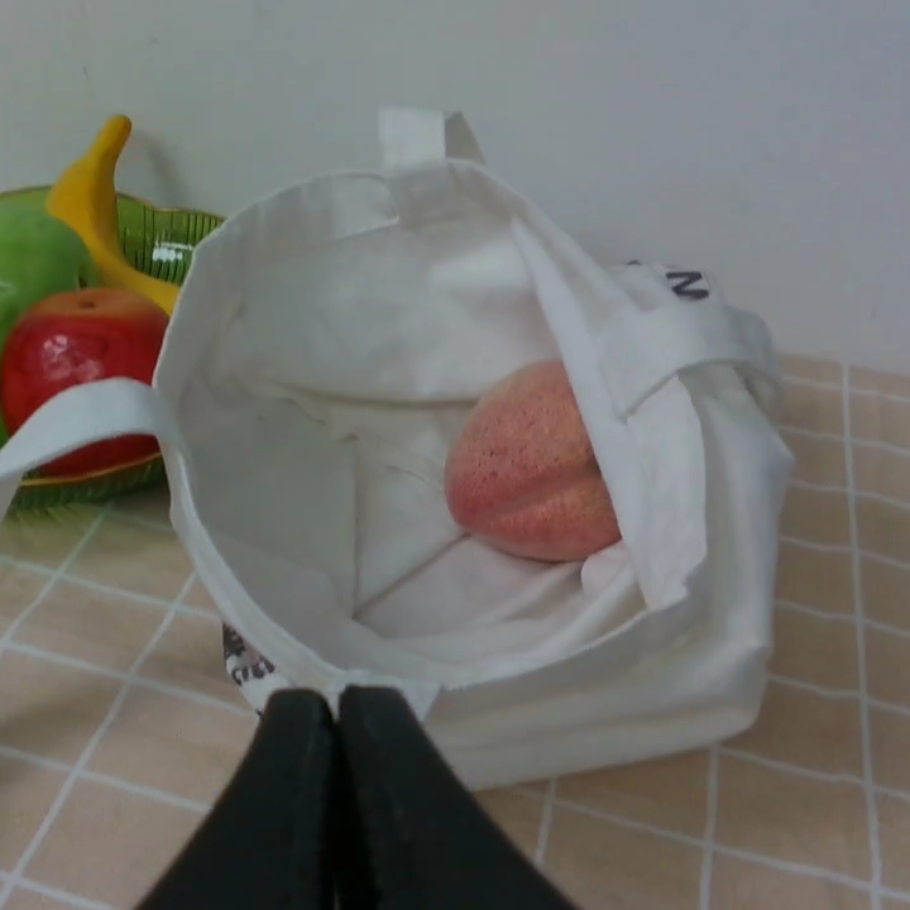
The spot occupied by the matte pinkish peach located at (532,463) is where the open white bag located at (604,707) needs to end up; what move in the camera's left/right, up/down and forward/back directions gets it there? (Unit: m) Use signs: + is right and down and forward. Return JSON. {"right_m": -0.004, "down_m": -0.069, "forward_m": 0.079}
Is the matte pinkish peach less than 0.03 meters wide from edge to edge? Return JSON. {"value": false}
